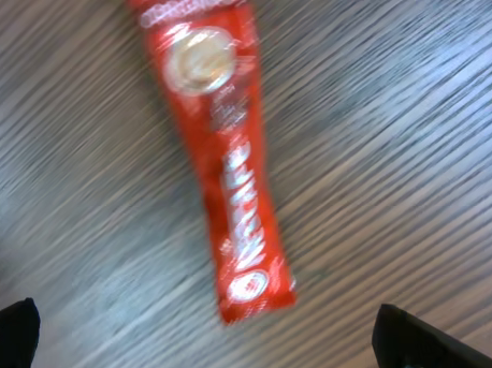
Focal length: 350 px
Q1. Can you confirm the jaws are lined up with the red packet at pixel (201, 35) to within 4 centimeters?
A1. Nope

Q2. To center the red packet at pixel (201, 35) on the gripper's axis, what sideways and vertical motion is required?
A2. Left 0.1 centimeters, up 7.0 centimeters

